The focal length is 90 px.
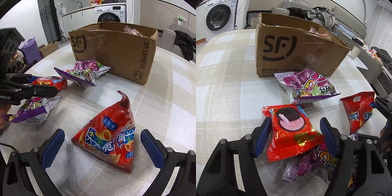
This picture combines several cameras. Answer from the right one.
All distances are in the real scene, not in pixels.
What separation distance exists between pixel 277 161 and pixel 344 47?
299 mm

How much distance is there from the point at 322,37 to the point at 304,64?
0.084 m

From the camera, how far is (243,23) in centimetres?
131.5

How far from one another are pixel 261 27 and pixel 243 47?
24.9cm

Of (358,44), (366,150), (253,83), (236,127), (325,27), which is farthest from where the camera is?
(325,27)

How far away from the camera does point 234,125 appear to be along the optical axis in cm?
15.0

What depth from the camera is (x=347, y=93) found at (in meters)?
0.293

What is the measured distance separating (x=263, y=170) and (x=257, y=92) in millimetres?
165

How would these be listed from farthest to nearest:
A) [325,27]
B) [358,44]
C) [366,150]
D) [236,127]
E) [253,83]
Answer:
[325,27] → [358,44] → [253,83] → [236,127] → [366,150]

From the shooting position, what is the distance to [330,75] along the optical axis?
29.7 cm

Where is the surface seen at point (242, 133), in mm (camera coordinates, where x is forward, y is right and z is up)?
(147, -98, -68)

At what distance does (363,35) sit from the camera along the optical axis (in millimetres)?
2438

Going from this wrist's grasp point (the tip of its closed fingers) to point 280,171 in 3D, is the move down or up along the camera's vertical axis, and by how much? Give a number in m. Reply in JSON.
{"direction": "down", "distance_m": 0.097}

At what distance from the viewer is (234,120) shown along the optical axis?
0.507 ft

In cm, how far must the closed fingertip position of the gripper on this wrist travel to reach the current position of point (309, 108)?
8.6

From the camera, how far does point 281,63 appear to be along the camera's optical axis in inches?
7.93

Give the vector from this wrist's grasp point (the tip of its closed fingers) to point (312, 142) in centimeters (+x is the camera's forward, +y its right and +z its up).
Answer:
(-2.4, 2.1, -2.5)

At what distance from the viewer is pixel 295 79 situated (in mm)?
187

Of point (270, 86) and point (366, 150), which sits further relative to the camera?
point (270, 86)

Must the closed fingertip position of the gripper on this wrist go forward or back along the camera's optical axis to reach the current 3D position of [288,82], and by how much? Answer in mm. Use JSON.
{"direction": "forward", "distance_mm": 54}

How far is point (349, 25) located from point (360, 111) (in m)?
3.477

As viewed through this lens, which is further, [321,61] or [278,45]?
[321,61]

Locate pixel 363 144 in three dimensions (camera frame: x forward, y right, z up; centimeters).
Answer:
(5.8, 6.3, -4.3)

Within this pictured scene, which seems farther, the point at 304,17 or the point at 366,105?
the point at 304,17

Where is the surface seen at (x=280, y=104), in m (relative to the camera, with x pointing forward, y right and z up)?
(0.204, -0.030, -0.015)

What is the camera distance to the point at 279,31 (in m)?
0.132

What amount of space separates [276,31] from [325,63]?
0.159 meters
